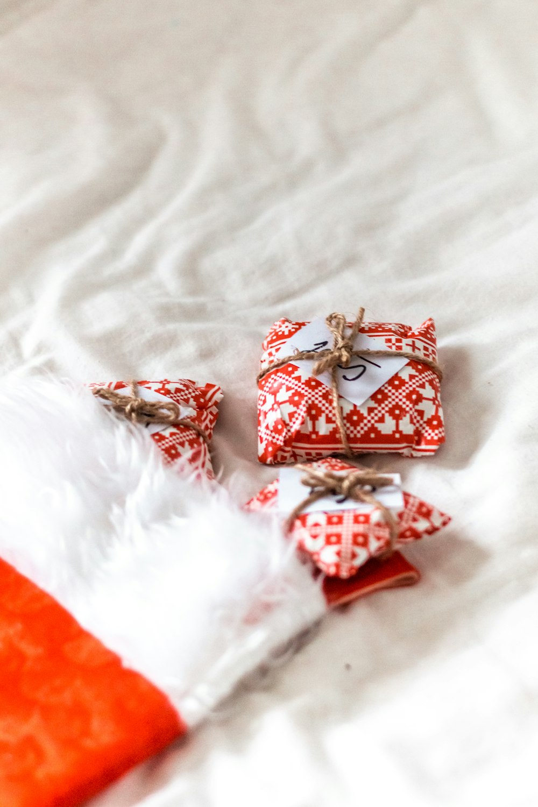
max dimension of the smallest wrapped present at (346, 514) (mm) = 86
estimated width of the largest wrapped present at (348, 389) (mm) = 91
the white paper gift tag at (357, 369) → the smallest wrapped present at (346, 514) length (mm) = 99
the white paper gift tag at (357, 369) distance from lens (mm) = 565
